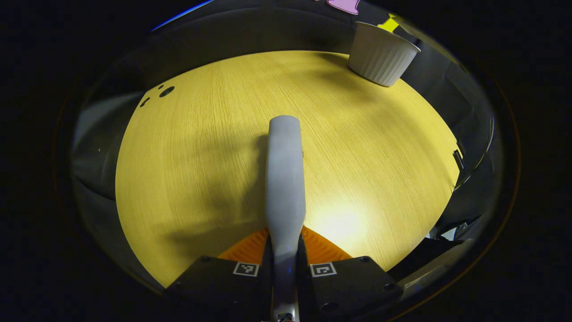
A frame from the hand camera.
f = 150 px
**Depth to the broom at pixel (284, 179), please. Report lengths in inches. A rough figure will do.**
Its depth is about 5in.

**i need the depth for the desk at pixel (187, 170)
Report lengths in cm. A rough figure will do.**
Roughly 17cm.

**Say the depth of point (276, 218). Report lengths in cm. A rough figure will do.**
That's 11cm.

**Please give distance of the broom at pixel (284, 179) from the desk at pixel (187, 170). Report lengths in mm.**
Estimated: 152mm.

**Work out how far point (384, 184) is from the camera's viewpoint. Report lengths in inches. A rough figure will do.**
Approximately 7in.

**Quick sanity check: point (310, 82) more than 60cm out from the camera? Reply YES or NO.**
NO

